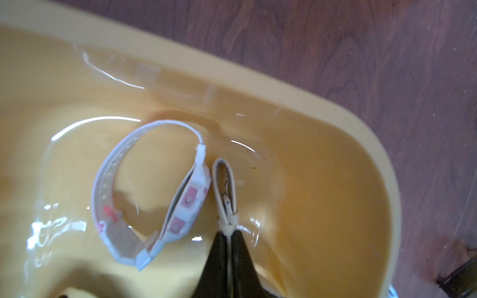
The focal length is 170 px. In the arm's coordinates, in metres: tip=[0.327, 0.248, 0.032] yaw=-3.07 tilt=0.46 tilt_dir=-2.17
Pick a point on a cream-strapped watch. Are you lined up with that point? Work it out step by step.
Cream-strapped watch: pixel (217, 191)
Where the gripper would land: (225, 225)
Offset right in the image: about -0.007 m
Offset up in the image: about 0.025 m
Image right, in the arm's axes = (cos(yaw), sin(yaw)) = (cos(-3.07), sin(-3.07)) = (-0.997, -0.072)
Image up, in the arm's axes = (-sin(yaw), cos(yaw)) = (0.072, -0.997)
Move = offset right * image right + offset up * image up = -0.007 * (-0.997, -0.072) + 0.025 * (0.072, -0.997) = (0.009, -0.024) m
Target = tip + move = (0.327, 0.248) + (0.009, -0.024) = (0.336, 0.224) m
Distance to move = sqrt(0.009^2 + (-0.024)^2) = 0.026 m
Lined up (within 0.02 m)? 0.026 >= 0.02, so no
